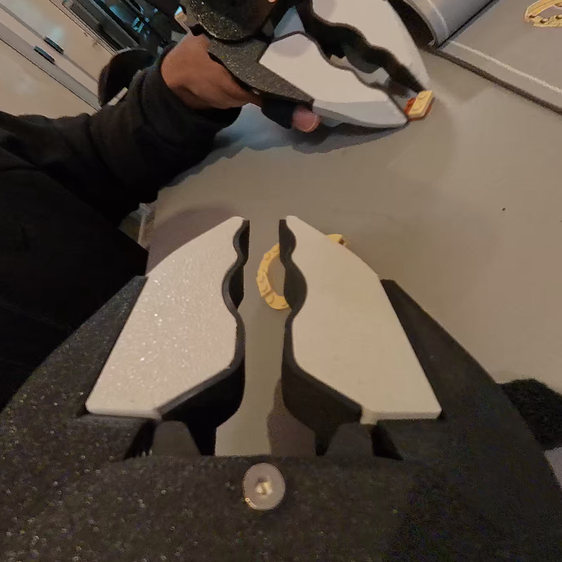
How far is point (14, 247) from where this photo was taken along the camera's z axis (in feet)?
0.85

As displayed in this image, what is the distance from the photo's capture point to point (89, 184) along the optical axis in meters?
0.36

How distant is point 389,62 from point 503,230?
0.12 metres

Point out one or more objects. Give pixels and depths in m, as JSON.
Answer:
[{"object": "yellow curved assembly", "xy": [270, 280], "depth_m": 0.222}]

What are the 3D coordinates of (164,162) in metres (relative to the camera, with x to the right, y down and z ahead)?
(-0.125, -0.127, 0.351)

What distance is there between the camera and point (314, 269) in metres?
0.10

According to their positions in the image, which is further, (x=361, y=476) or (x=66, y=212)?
(x=66, y=212)

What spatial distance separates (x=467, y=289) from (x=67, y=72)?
11.641 ft

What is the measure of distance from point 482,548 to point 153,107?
13.02 inches

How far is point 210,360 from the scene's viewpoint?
7.4 centimetres

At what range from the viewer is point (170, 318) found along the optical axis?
8.2 cm

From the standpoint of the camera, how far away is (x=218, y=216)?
29.7cm

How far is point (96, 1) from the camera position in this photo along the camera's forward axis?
1338 mm

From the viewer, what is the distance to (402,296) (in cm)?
9.3

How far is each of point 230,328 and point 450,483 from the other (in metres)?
0.05

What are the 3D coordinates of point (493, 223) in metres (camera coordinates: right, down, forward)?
(0.089, -0.026, 0.151)
